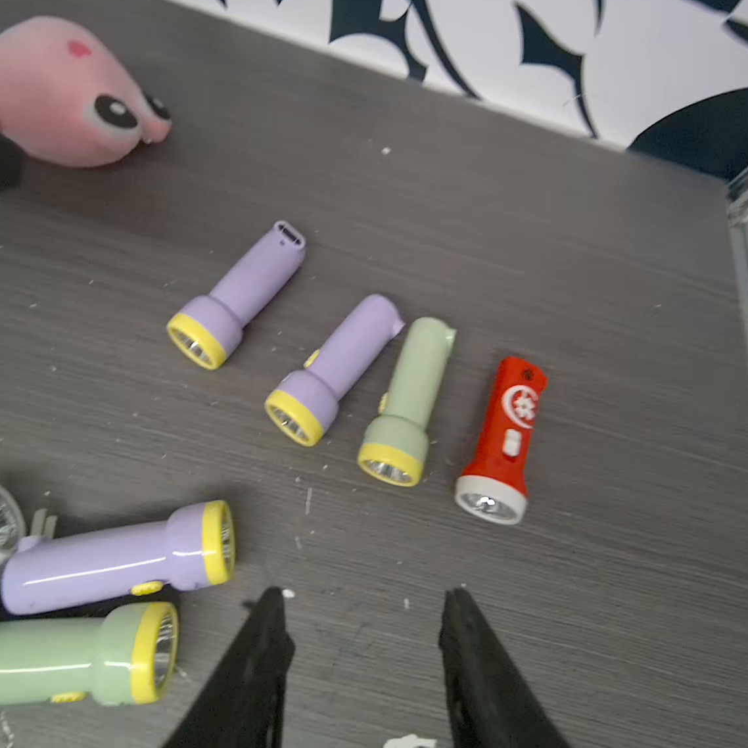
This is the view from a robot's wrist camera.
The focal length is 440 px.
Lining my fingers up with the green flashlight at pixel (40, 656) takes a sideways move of 17.7 cm to the left.
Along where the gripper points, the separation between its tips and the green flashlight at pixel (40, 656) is 7.8 cm.
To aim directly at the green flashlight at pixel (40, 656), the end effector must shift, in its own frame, down.
